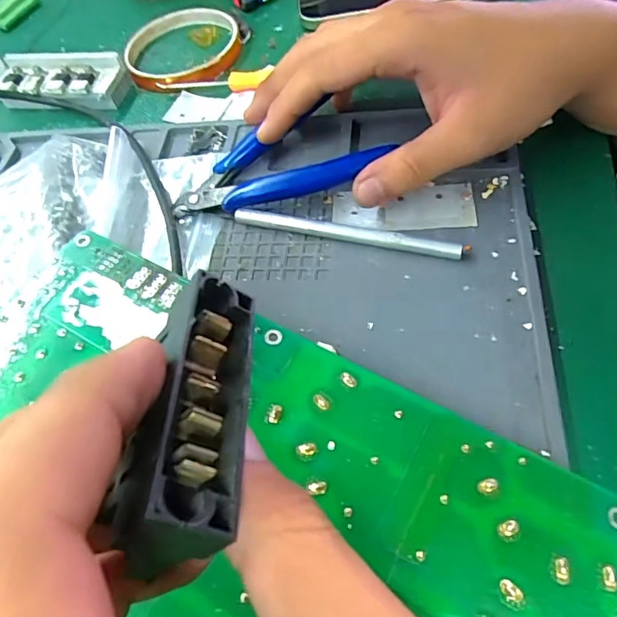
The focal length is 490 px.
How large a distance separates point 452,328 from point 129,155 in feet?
0.689

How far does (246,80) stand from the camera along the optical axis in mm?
310

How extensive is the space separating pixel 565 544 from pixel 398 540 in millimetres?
45

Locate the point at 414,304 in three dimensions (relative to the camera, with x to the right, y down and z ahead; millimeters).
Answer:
(47, -2, 215)

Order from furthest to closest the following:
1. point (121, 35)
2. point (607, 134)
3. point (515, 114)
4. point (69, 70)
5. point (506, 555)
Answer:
point (121, 35) → point (69, 70) → point (607, 134) → point (515, 114) → point (506, 555)

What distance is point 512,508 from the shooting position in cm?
13.8

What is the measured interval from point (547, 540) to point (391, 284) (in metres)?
0.119

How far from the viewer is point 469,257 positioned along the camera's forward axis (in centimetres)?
22.2

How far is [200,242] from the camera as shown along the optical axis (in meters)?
0.252

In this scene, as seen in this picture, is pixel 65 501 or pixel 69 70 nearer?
pixel 65 501

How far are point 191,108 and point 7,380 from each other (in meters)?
0.216

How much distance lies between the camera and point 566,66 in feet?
0.691

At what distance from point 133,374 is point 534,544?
0.390 feet

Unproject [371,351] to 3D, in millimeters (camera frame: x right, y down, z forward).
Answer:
(27, 18, 206)

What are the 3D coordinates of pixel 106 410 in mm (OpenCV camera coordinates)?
(-28, 14, 69)

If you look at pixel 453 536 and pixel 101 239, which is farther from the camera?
pixel 101 239

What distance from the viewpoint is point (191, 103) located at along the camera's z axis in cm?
31.9

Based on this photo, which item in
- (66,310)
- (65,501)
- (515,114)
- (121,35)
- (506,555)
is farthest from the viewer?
(121,35)

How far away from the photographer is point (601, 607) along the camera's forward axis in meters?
0.125

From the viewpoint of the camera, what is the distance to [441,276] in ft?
0.722

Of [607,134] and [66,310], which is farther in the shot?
[607,134]

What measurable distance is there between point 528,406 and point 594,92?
5.79 inches

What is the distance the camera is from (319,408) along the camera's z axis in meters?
0.157
